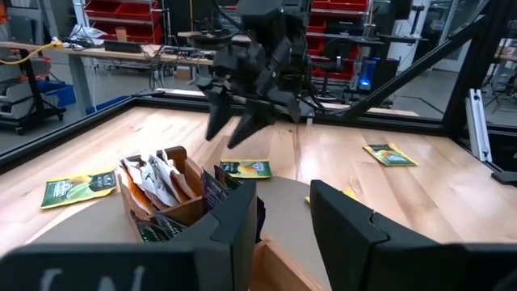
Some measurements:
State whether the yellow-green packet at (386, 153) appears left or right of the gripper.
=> right
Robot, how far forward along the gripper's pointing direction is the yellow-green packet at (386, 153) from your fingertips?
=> about 342 millimetres
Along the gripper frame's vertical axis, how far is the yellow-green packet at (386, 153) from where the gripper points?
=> 114 millimetres down
